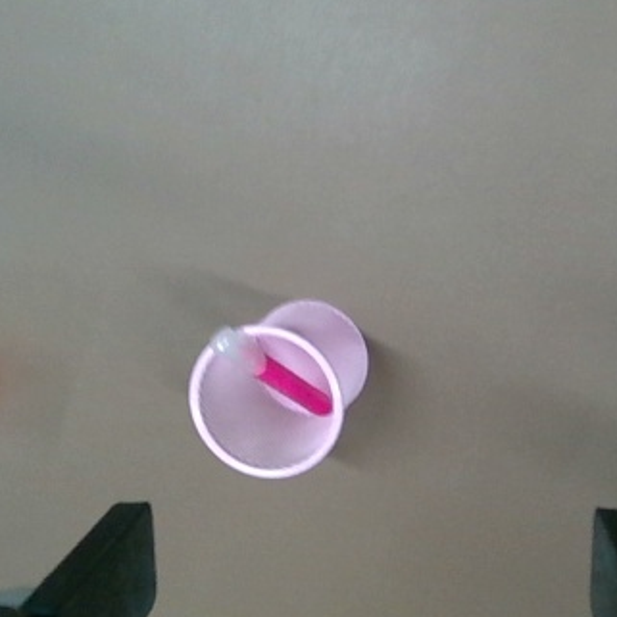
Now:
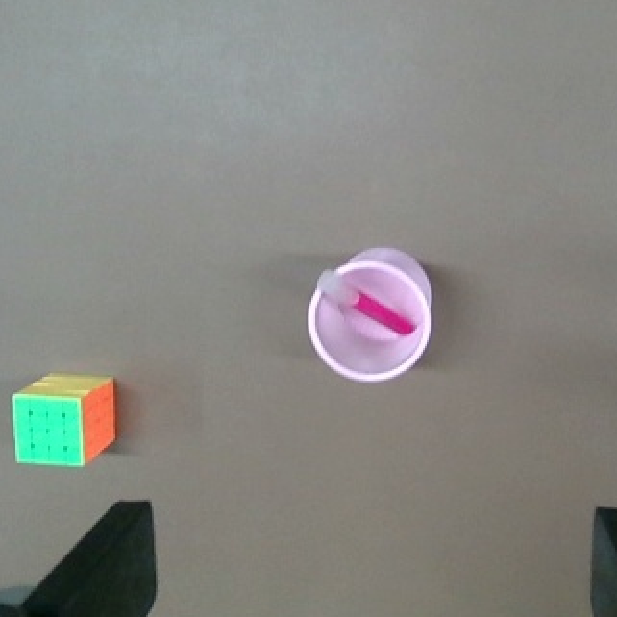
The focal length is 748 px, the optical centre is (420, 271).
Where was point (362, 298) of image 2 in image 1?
[266, 370]
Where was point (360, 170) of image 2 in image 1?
[327, 201]
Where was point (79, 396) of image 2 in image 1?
out of view
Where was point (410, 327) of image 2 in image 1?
[326, 407]
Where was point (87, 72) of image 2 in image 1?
out of view
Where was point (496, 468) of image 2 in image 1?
[380, 594]
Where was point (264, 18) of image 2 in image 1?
out of view
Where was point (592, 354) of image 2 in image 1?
[533, 505]
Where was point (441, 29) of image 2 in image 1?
[474, 65]
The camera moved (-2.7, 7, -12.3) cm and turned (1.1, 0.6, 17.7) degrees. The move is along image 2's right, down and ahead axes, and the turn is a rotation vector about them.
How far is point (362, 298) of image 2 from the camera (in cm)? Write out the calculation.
Match in image 1: (266, 370)
Lens distortion: small
Without the rotation = (266, 370) rotated by (-1.1, -0.6, -17.7) degrees = (297, 428)
Shift in y = 428 - 298 = 130 px
Pixels from centre = 428 - 271 = 157 px
Depth = (focal length * move down - pixels from centre * move ahead) / shift = (748 * 7 - 157 * (-12.3)) / 130 = (5236 - (-1931.1)) / 130 = 7167.1 / 130 = 55.1 cm
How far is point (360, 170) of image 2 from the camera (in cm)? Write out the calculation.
Match in image 1: (327, 201)
Lens distortion: small
Without the rotation = (327, 201) rotated by (-1.1, -0.6, -17.7) degrees = (305, 248)
Shift in y = 248 - 170 = 78 px
Pixels from centre = 248 - 271 = -23 px
Depth = (focal length * move down - pixels from centre * move ahead) / shift = (748 * 7 - (-23) * (-12.3)) / 78 = (5236 - 282.9) / 78 = 4953.1 / 78 = 63.5 cm
